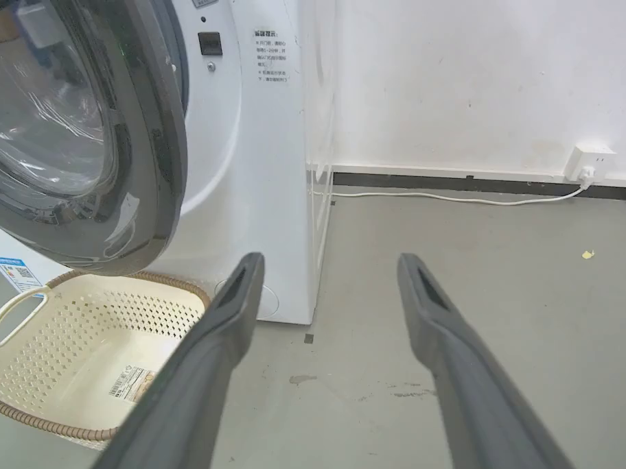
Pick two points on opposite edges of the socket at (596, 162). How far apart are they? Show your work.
Actual size: about 11.7 cm
Edges: (568, 162), (614, 163)
Size in pixels = sqrt((614 - 568)^2 + (163 - 162)^2) = 46 px
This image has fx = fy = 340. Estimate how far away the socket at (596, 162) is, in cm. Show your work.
Distance = focal length * actual size / size in pixels = 340 * 11.7 / 46 = 86.5 cm
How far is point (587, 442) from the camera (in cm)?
48.8
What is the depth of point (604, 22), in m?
0.698
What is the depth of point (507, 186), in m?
0.958
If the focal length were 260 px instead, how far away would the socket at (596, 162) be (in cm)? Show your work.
Distance = focal length * actual size / size in pixels = 260 * 11.7 / 46 = 66.1 cm
